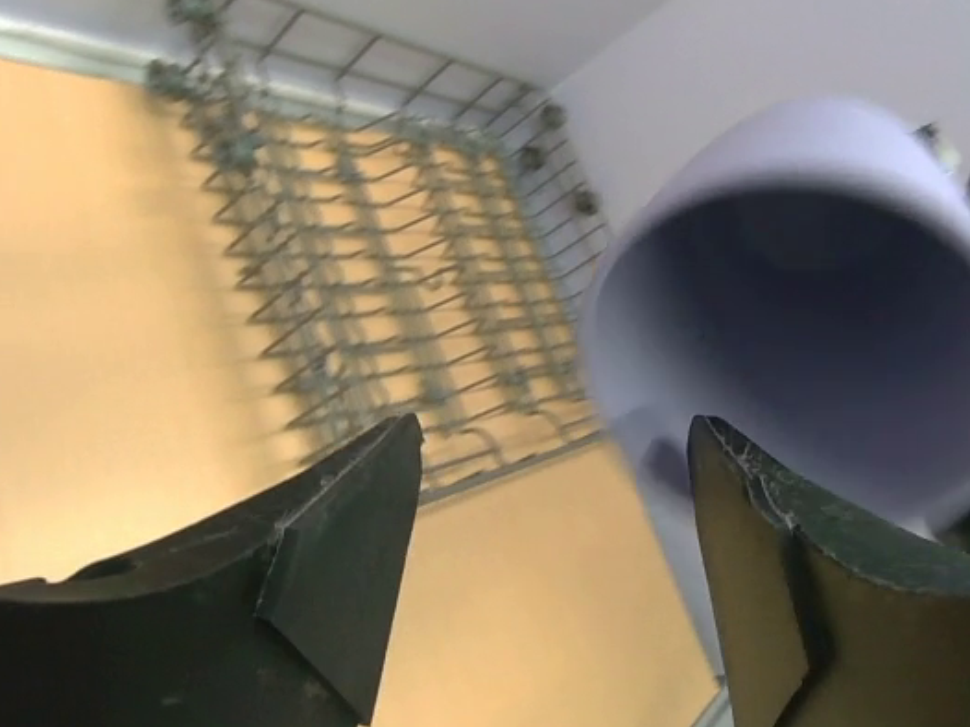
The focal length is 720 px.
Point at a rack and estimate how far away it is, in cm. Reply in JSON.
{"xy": [412, 220], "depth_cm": 74.2}
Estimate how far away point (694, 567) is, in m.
0.85
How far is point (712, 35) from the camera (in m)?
0.79
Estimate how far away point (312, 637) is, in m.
0.09
